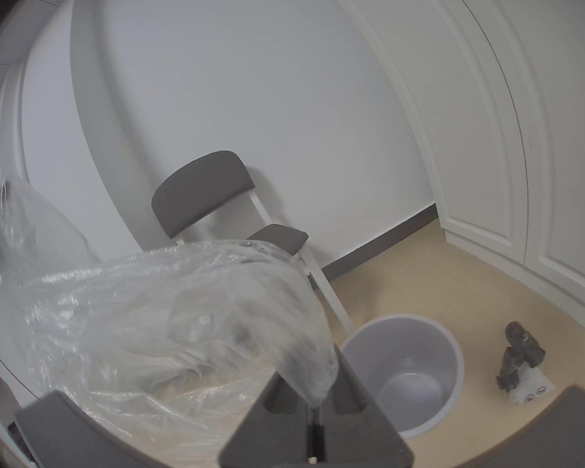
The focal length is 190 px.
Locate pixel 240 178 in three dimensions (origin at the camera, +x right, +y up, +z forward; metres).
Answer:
(-0.195, 0.210, 0.687)

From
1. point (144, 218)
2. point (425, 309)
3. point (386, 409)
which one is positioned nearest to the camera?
point (386, 409)

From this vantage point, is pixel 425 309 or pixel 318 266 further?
pixel 425 309

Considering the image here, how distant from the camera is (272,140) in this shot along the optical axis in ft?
2.479

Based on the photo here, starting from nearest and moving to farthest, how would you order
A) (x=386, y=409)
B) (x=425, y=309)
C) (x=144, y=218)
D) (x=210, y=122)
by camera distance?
(x=386, y=409) → (x=425, y=309) → (x=144, y=218) → (x=210, y=122)

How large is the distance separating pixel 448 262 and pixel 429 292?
0.579ft

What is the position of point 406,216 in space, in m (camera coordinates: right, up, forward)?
(0.598, 0.099, 0.877)

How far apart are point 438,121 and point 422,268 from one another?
557 mm

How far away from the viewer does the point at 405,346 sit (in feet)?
1.068

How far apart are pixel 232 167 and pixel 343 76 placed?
2.066 ft

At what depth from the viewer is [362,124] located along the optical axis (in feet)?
2.425

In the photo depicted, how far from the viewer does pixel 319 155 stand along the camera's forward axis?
2.562ft

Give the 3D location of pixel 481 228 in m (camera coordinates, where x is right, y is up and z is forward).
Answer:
(0.623, 0.027, 0.440)

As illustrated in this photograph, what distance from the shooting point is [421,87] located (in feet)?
1.304

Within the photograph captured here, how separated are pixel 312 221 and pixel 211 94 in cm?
73.8

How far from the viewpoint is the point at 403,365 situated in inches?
13.76

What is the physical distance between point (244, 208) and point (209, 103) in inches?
19.50

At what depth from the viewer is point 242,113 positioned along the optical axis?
0.716 meters

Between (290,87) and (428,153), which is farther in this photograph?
(290,87)

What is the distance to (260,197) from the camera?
82.8 centimetres

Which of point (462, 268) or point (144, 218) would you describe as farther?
point (144, 218)

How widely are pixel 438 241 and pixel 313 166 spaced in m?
0.686

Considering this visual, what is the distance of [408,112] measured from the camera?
1.695 ft
